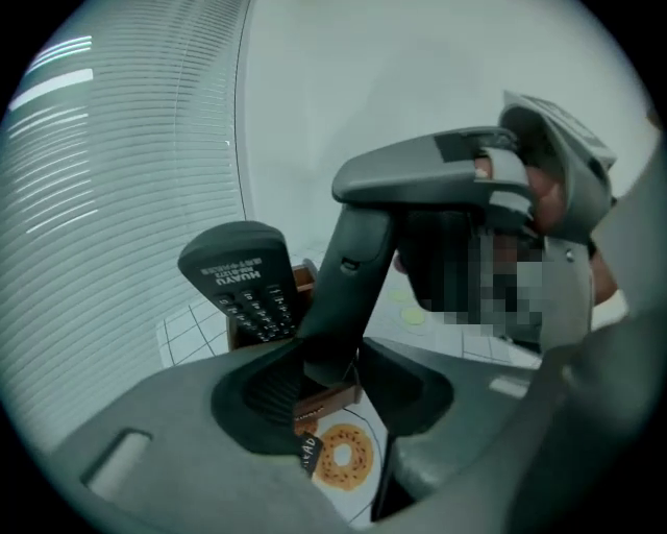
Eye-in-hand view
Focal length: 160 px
Q: Which is nearer to the camera, would you say: the brown container located at (302, 277) or point (303, 191)? Format: JSON
A: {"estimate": "brown container located at (302, 277)"}
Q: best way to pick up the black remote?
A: by its sides, avoiding the buttons
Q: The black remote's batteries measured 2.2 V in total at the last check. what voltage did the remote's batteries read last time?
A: The remote's batteries read 2.2 V in total.
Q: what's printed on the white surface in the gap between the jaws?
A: a ring-shaped doughnut
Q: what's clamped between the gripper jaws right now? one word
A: Nothing
